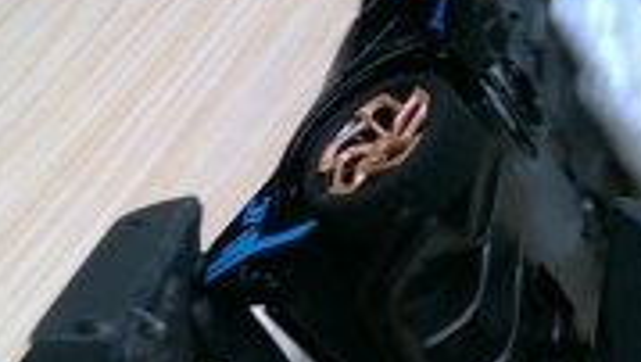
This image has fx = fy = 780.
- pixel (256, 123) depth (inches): 8.4
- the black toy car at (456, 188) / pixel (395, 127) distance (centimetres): 1.0
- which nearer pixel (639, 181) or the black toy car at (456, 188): black toy car at (456, 188)
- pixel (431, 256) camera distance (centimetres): 8.2
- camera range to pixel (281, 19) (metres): 0.244
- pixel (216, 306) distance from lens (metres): 0.090
